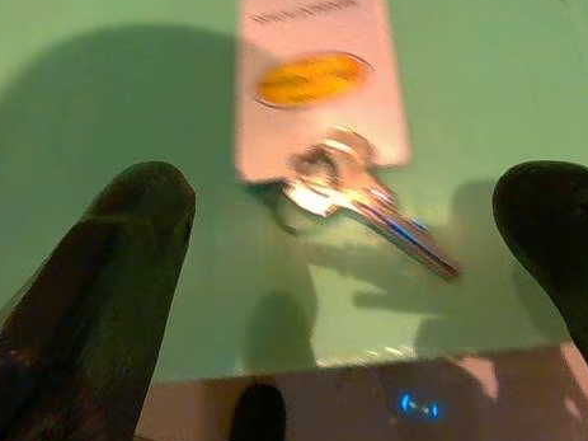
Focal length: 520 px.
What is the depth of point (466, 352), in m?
0.11
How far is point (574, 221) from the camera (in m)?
0.08
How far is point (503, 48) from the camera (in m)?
0.15
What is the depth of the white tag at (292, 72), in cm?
16.1
